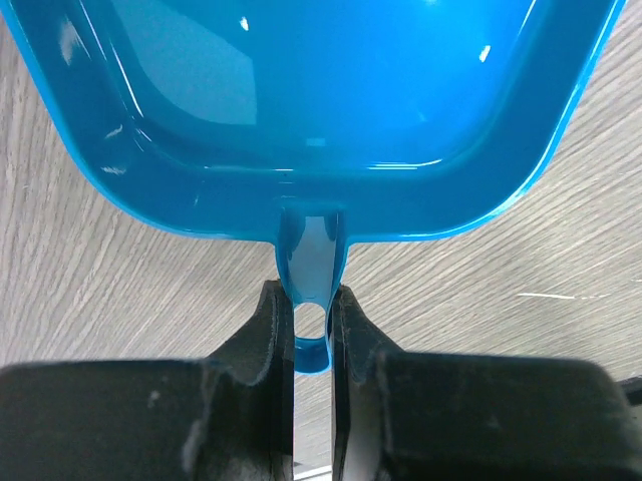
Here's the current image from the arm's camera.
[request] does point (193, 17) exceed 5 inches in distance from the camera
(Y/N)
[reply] N
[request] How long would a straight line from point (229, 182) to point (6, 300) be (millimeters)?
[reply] 182 millimeters
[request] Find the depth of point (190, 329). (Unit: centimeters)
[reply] 21.8 centimeters
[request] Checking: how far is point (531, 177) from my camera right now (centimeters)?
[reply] 9.4 centimeters
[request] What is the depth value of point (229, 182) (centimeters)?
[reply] 11.8 centimeters
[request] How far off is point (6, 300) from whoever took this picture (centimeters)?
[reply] 21.4 centimeters
